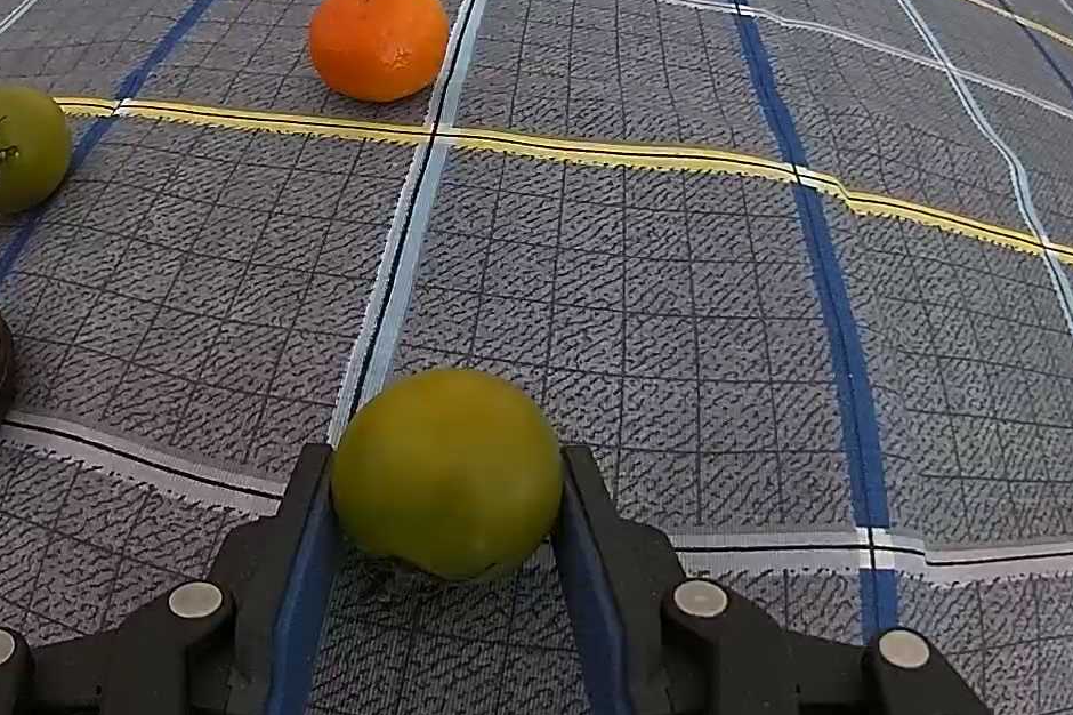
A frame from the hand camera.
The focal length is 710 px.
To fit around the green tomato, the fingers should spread 3 centimetres.
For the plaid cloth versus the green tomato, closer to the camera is the green tomato.
